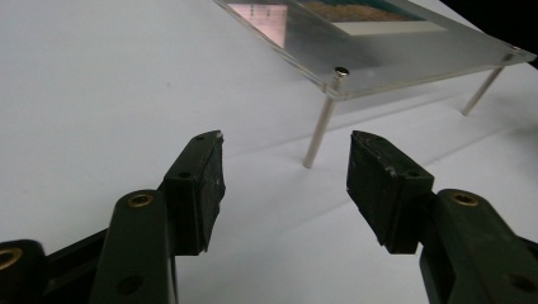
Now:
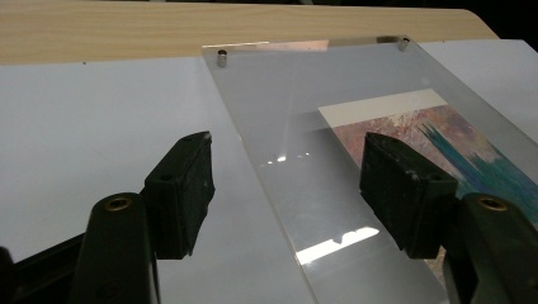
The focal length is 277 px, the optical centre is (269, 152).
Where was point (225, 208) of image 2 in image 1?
[170, 17]
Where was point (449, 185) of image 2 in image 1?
on the gripper
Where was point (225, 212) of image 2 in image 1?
[170, 18]
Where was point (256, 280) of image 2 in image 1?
[195, 49]
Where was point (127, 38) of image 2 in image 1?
out of view
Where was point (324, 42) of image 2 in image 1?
out of view
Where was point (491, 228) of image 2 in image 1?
on the gripper
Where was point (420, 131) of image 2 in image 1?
out of view
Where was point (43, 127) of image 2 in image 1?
out of view
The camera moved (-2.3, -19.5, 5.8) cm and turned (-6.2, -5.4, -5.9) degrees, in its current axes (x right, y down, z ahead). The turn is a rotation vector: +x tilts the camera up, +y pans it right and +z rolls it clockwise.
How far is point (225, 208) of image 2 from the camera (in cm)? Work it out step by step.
In image 1: (170, 17)
Lens distortion: small
Without the rotation = (170, 17) rotated by (6.2, 5.4, 5.9) degrees = (210, -27)
Shift in y = -27 - 208 = -235 px
Pixels from centre = -27 - 152 = -179 px
Depth = (focal length * move down - pixels from centre * move ahead) / shift = (277 * (-19.5) - (-179) * 5.8) / (-235) = (-5401.5 - (-1038.2)) / (-235) = -4363.3 / (-235) = 18.6 cm
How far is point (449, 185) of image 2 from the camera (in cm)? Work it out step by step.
In image 1: it moves with the camera, so can't triangulate
Depth ~ 7.0 cm
